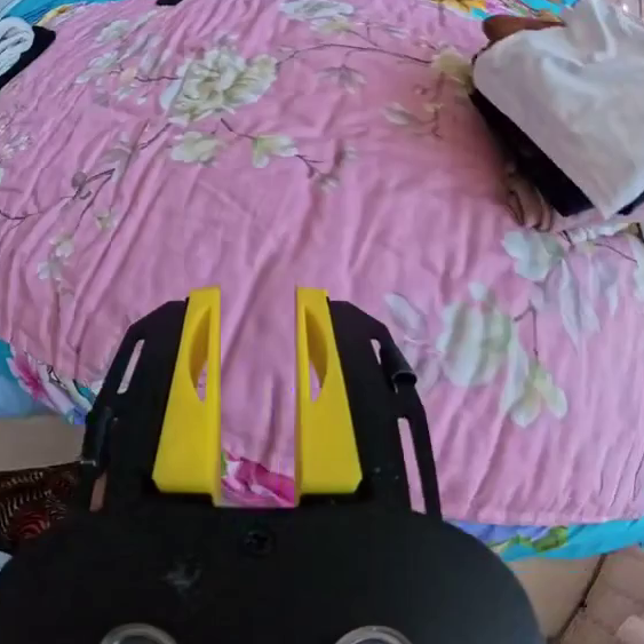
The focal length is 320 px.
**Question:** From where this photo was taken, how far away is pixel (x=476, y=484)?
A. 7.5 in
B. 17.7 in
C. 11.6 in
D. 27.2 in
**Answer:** C. 11.6 in

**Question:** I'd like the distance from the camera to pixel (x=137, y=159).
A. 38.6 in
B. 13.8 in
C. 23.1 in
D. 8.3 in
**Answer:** B. 13.8 in

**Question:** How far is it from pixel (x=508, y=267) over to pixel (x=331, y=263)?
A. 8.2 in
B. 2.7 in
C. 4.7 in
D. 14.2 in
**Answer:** A. 8.2 in

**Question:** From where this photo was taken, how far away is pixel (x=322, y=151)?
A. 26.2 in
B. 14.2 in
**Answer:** B. 14.2 in

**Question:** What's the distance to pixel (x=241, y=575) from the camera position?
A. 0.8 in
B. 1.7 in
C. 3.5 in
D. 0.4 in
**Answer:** B. 1.7 in

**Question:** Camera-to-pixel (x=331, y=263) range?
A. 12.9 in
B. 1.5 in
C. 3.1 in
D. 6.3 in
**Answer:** A. 12.9 in

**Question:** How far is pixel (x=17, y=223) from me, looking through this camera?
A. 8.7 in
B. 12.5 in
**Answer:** B. 12.5 in

